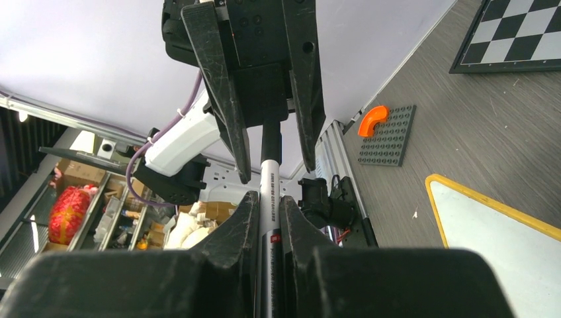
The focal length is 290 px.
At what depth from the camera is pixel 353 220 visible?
2.050 ft

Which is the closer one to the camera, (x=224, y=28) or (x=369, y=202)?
(x=224, y=28)

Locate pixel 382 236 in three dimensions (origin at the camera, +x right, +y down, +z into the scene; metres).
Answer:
(0.202, 0.142, 0.550)

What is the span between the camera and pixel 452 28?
0.545m

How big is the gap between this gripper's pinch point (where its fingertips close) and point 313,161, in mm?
42

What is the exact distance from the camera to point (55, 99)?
0.754 m

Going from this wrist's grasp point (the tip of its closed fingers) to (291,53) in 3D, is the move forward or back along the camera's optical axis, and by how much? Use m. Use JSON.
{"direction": "forward", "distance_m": 0.039}

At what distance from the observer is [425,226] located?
0.472 meters

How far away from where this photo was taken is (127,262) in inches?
1.30

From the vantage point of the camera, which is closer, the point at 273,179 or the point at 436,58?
the point at 273,179

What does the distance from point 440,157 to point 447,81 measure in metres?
0.146

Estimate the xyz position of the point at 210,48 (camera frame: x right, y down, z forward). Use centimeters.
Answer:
(-4.4, -7.5, 18.8)

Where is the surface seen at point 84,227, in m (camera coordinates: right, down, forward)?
(-2.295, 0.773, 3.376)

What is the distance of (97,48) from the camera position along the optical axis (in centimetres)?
65.8

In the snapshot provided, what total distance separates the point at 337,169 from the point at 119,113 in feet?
2.029

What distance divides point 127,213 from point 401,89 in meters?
3.857

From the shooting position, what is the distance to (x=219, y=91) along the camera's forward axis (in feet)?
0.620

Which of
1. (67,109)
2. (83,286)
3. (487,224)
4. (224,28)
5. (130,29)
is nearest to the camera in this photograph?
(83,286)

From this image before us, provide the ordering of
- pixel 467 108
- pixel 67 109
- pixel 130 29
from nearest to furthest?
pixel 467 108 → pixel 130 29 → pixel 67 109

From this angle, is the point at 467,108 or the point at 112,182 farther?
the point at 112,182

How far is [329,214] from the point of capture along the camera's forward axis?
587mm

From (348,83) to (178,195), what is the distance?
520 mm

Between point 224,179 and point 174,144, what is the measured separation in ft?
0.438

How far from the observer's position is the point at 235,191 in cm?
53.4

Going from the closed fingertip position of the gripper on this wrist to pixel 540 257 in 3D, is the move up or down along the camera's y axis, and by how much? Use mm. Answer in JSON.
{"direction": "down", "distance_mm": 49}

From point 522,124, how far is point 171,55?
457mm

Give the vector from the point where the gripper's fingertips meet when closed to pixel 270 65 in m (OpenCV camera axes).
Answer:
(-0.002, -0.090, 0.064)
